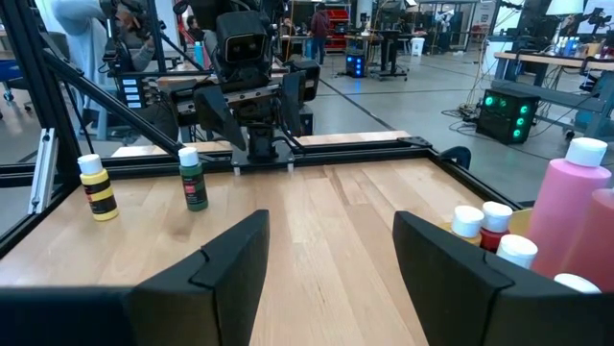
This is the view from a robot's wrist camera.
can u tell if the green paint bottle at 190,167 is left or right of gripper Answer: left
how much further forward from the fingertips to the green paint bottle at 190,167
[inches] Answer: 13.7 inches
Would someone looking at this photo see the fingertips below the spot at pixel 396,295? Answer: no
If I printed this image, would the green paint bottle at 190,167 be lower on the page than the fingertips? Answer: no
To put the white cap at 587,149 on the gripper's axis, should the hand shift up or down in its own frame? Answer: down
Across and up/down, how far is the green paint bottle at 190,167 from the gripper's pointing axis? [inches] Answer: 7.3 inches to the left and 4.2 inches down
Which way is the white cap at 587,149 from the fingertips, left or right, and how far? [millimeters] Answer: 267 millimeters to the right
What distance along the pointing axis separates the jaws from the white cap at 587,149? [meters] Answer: 0.198 meters
